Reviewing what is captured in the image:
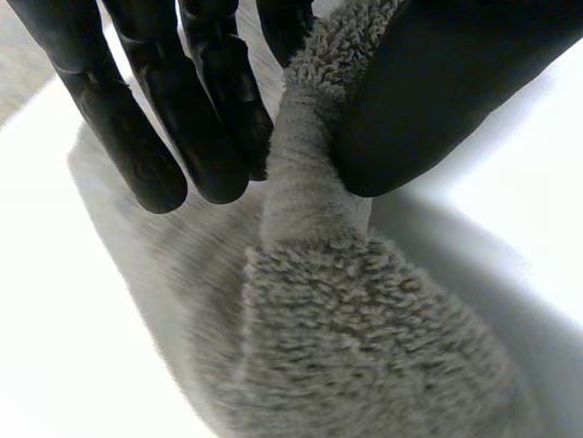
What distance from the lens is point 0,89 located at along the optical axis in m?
0.57

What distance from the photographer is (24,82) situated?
0.58 metres

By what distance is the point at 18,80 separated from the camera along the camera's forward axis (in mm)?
576

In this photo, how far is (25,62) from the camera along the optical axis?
1.876 ft

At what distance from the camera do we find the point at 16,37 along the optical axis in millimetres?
555

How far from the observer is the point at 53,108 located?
0.49m

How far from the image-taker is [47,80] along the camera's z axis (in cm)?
59.5

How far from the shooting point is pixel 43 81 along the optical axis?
0.59m
